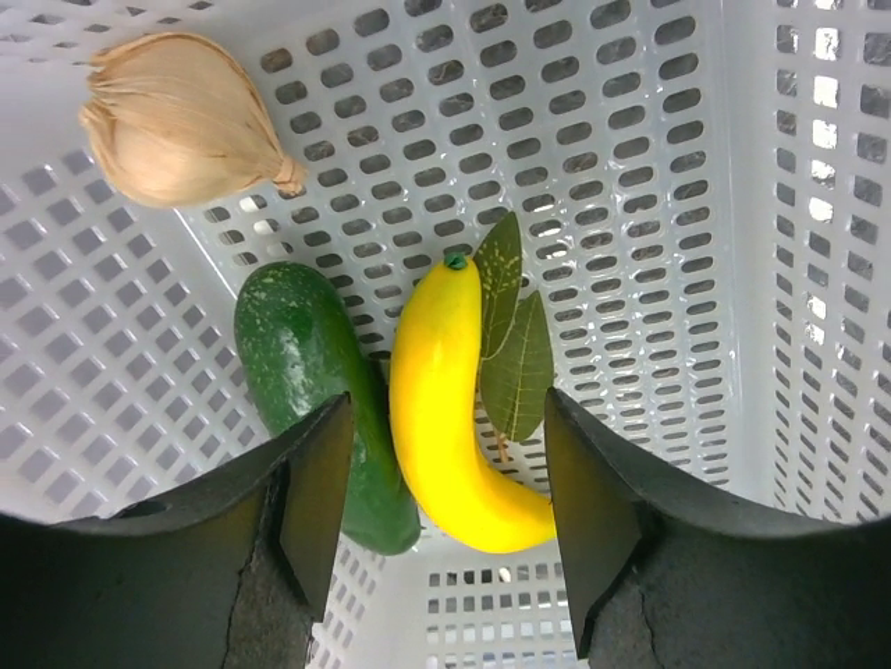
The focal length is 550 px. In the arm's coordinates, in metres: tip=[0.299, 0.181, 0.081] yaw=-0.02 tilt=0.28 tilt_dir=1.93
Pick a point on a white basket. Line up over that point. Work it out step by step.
White basket: pixel (685, 152)
Going straight down, the gripper lands at: (461, 320)
Gap right in the picture ≈ 0.068 m
Gap up in the picture ≈ 0.050 m
Picture right, in the arm's axes = (cos(yaw), sin(yaw)) = (cos(-0.02), sin(-0.02)) = (1.000, -0.020)
Picture up, in the arm's axes = (-sin(yaw), cos(yaw)) = (0.020, 1.000)
Move = gap right * picture right + gap up * picture up = 0.068 * (1.000, -0.020) + 0.050 * (0.020, 1.000) = (0.069, 0.049) m
Goal = tip + move = (0.299, 0.181) + (0.069, 0.049) = (0.368, 0.230) m
Distance to move = sqrt(0.069^2 + 0.049^2) = 0.085 m
Lined up already (within 0.02 m)? 0.085 >= 0.02, so no
